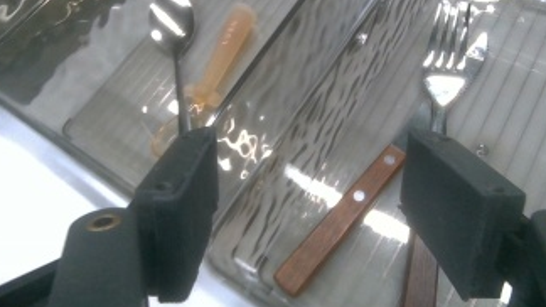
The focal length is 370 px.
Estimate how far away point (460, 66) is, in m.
0.238
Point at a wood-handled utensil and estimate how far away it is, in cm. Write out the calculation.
Location: (342, 218)
Opposite edges: (346, 192), (367, 209)
Span in the image = √((367 - 346)² + (209 - 192)²) = 27 px
True span ≈ 1.4 cm
Distance = focal length · true span / span in the image = 370 · 1.4 / 27 = 19.2 cm
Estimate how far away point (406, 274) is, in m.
0.188
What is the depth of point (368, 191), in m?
0.200
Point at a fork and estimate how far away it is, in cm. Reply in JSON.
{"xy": [445, 78], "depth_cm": 23.6}
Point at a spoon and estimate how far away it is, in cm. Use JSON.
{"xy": [176, 36], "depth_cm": 27.6}
